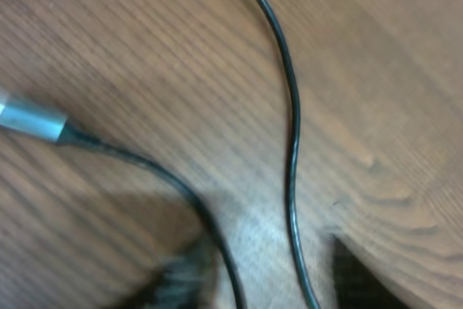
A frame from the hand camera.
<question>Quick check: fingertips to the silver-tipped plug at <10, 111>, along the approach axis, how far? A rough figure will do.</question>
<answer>Counting only the direction the gripper points, the silver-tipped plug at <10, 111> is ahead of the jaw tips by 2 in.</answer>
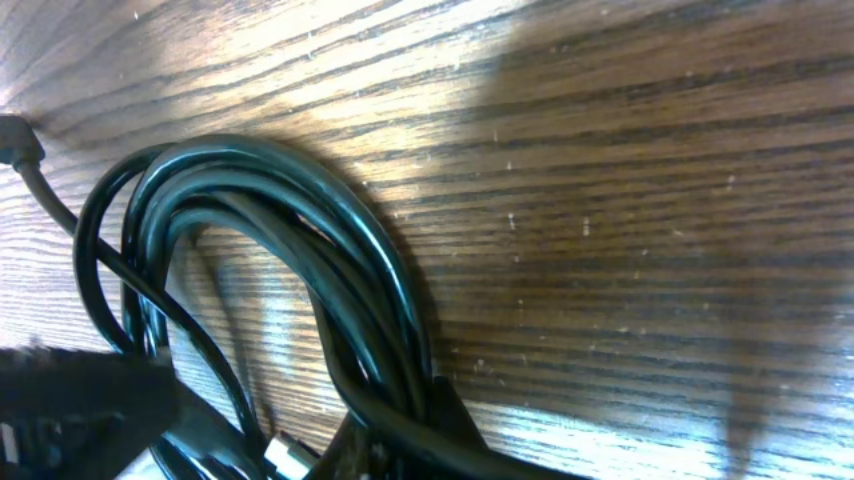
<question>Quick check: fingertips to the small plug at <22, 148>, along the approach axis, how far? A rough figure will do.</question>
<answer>Counting only the direction the gripper points, the small plug at <22, 148> is ahead of the jaw tips by 3 in.</answer>
